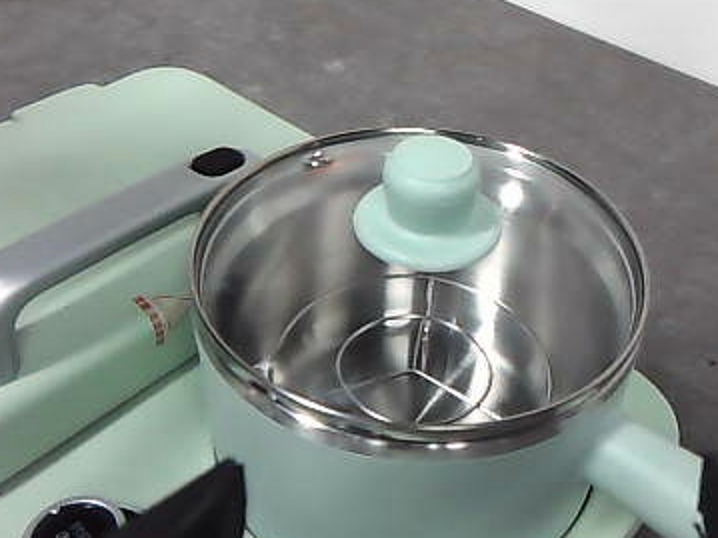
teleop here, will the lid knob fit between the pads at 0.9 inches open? No
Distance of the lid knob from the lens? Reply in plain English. Maybe 11.1 inches.
